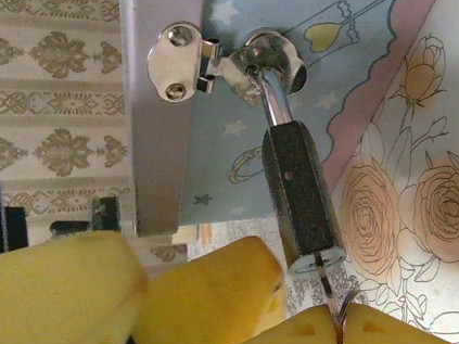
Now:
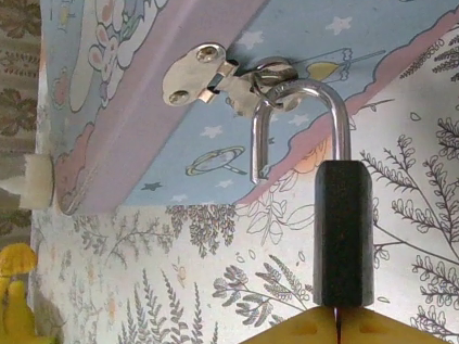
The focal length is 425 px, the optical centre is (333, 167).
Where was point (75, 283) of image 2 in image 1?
hidden
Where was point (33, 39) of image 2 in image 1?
hidden
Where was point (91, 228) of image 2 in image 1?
hidden
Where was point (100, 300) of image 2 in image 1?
out of view
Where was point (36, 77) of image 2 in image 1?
hidden
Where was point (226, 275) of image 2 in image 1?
out of view
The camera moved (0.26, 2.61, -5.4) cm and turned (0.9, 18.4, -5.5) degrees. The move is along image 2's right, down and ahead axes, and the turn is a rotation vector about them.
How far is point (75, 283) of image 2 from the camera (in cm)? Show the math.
Same point in image 1: hidden, so can't triangulate
Estimated depth ≈ 39.7 cm
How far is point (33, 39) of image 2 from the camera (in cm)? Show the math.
Same point in image 1: hidden, so can't triangulate
Estimated depth ≈ 62.3 cm
